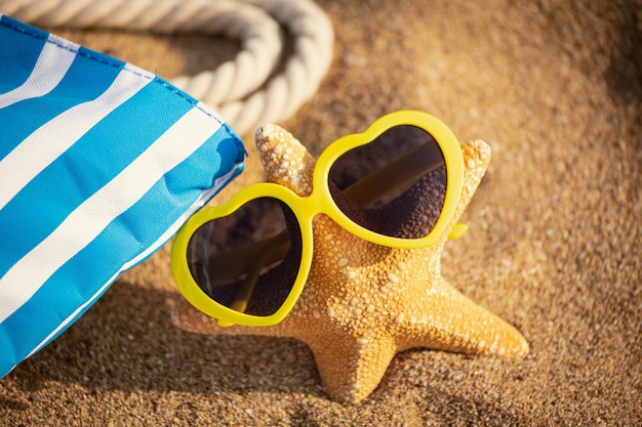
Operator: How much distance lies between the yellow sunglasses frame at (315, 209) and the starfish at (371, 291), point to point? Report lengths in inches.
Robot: about 1.8in
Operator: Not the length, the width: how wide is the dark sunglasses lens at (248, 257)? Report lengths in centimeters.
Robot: about 5.4cm
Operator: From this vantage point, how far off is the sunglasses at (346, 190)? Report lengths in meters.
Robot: about 0.425m
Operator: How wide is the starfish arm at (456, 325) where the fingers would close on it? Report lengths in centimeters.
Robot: about 2.6cm
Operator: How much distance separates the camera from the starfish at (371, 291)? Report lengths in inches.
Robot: about 16.0in
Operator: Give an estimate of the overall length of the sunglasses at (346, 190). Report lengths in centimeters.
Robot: about 14.1cm
